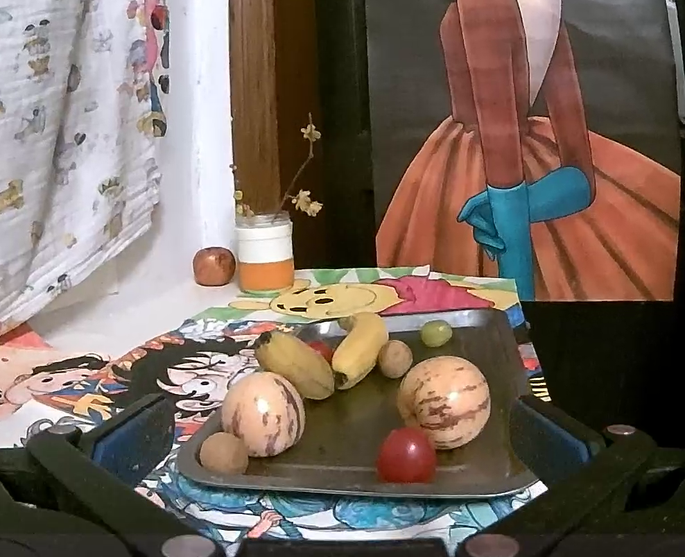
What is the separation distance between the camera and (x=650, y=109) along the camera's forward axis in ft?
2.649

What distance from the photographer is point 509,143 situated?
895mm

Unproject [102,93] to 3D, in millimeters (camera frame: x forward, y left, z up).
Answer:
(567, 298, 229)

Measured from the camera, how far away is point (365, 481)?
0.255 meters

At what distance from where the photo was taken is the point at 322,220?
994mm

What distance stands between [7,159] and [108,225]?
0.557ft

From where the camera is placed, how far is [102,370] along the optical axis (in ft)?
1.416

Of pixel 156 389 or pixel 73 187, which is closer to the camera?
pixel 156 389

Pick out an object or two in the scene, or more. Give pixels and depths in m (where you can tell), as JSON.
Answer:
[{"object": "metal tray", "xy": [495, 343]}, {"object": "framed painting", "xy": [515, 108], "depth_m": 0.878}, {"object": "green grape", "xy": [437, 332], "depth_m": 0.447}]

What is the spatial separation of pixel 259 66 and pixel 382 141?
0.290m

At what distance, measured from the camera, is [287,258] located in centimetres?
72.1

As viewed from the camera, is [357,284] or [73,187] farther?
[357,284]

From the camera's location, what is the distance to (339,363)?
383 mm

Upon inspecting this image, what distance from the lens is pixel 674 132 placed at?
2.633 ft

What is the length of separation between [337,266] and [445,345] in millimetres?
599

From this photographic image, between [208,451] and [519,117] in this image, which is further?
[519,117]

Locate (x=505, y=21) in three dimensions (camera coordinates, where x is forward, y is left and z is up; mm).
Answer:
(846, -303, 475)

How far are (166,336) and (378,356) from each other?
0.254 m
